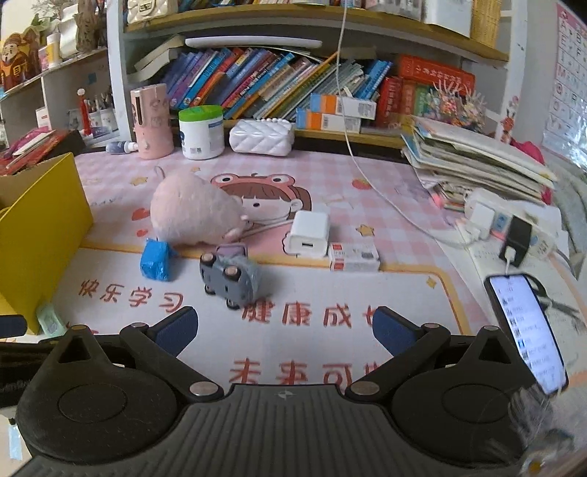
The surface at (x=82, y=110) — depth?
The camera is 0.53 metres from the surface at (x=82, y=110).
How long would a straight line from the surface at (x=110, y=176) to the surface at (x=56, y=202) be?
Somewhere around 0.26 metres.
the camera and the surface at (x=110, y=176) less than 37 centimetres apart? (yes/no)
no
